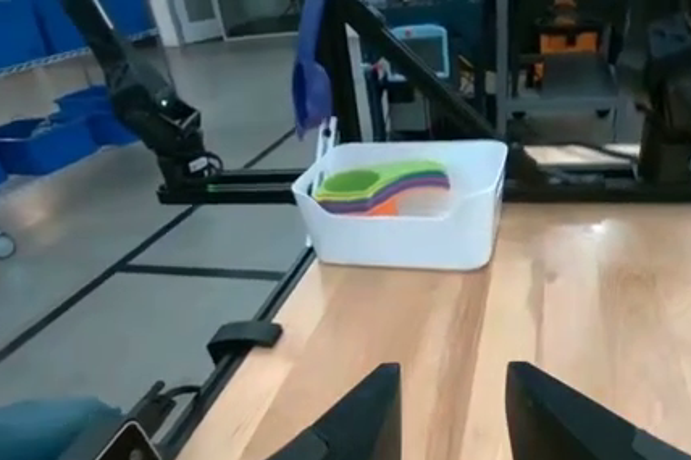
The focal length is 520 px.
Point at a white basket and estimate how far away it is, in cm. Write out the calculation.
Location: (443, 241)
Endpoints: (297, 204), (499, 204)
Size in the image = 499 - 297 = 202 px
True size ≈ 18.8 cm
Depth = focal length * true size / size in the image = 520 * 18.8 / 202 = 48.4 cm
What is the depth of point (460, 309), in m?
0.431
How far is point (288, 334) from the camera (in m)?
0.429
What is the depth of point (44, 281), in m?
2.423
